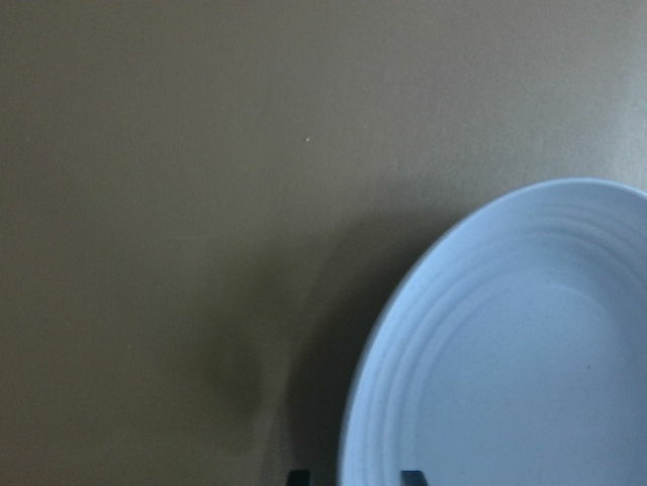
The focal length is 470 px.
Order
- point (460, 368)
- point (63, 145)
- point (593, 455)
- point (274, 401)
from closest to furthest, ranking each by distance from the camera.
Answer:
point (63, 145), point (274, 401), point (460, 368), point (593, 455)

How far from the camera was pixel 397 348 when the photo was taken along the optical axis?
0.607 feet

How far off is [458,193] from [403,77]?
0.056 meters

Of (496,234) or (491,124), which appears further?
(491,124)

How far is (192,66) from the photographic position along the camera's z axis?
0.173m

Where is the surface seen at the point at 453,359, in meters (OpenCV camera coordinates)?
(0.056, 0.049, 0.202)

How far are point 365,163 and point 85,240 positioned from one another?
0.359 feet

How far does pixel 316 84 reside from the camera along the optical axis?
0.189m

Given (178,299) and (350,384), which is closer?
(178,299)

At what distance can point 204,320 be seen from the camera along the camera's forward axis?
0.173 meters

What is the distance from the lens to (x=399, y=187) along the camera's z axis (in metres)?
0.201

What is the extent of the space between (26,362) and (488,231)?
17.6 centimetres

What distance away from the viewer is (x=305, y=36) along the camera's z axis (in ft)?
0.618

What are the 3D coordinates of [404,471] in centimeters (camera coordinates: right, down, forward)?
(3.2, 9.0, 18.8)

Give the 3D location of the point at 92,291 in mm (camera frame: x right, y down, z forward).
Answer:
(-79, 15, 161)

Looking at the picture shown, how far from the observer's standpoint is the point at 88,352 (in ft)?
0.524

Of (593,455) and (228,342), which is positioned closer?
(228,342)

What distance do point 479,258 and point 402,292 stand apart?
42mm

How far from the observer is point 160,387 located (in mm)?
167

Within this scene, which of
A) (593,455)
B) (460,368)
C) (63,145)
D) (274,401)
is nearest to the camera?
(63,145)

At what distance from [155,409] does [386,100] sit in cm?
15.1

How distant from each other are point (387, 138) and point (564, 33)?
4.54 inches

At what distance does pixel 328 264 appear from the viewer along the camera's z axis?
7.43 inches
